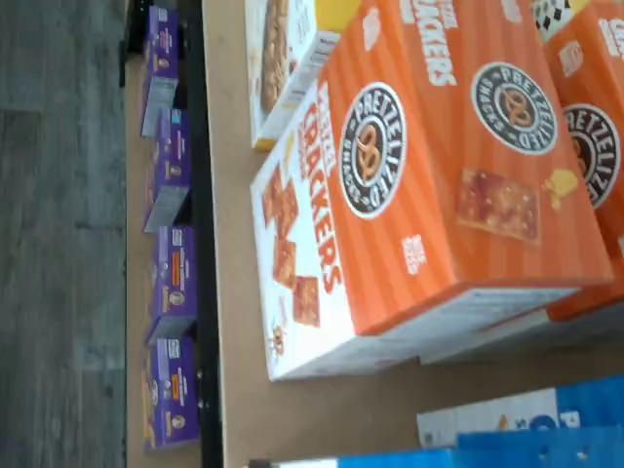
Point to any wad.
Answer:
can't see any wad
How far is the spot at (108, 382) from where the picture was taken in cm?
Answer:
roughly 101.2 cm
